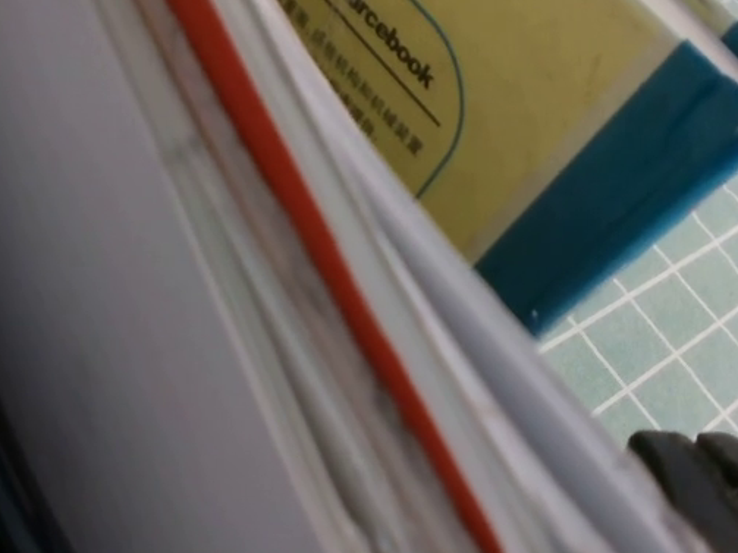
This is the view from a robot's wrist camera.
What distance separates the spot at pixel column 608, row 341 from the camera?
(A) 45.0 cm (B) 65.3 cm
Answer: A
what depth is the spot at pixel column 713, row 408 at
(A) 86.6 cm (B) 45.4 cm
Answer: B
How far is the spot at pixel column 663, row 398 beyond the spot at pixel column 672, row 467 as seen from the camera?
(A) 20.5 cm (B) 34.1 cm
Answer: B
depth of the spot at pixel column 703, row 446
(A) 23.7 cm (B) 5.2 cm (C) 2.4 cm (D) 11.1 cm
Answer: D
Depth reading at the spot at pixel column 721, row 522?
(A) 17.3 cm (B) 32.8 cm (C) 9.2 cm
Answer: C
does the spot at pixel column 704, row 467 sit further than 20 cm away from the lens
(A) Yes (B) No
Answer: B
